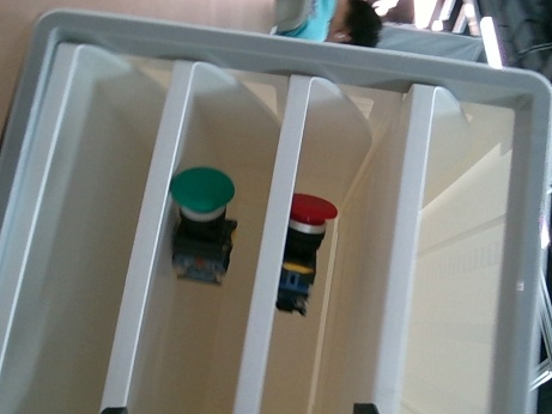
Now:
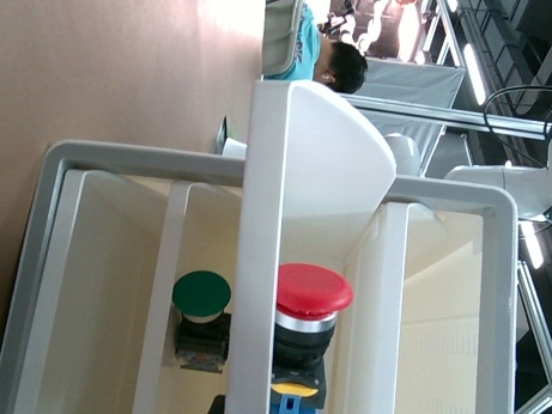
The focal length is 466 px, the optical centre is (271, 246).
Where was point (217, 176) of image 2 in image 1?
[224, 54]
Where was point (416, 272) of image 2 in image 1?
[435, 194]
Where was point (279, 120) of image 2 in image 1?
out of view
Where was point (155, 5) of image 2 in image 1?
out of view
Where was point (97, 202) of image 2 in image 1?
[92, 88]
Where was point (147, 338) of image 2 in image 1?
[141, 225]
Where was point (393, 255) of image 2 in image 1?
[415, 144]
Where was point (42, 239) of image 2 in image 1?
[29, 114]
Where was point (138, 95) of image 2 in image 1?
out of view
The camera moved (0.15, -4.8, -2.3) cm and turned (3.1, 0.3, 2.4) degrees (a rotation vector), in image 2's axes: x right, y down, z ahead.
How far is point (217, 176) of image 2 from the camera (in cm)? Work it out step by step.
Match in image 1: (224, 54)
Lens distortion: small
With the camera's turn undone = (224, 54) rotated by (-3.1, -0.3, -2.4) degrees = (215, 85)
Parallax in y = 85 - 176 = -91 px
Pixels from centre = 85 - 246 = -161 px
Depth = (focal length × move down - pixels from centre × move ahead) / parallax = (466 × (-4.8) - (-161) × (-2.3)) / (-91) = (-2236.8 - 370.3) / (-91) = -2607.1 / (-91) = 28.6 cm
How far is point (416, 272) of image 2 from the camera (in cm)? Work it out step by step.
Match in image 1: (435, 194)
Lens distortion: small
With the camera's turn undone = (435, 194) rotated by (-3.1, -0.3, -2.4) degrees = (430, 213)
Parallax in y = 213 - 272 = -59 px
Pixels from centre = 213 - 246 = -33 px
Depth = (focal length × move down - pixels from centre × move ahead) / parallax = (466 × (-4.8) - (-33) × (-2.3)) / (-59) = (-2236.8 - 75.9) / (-59) = -2312.7 / (-59) = 39.2 cm
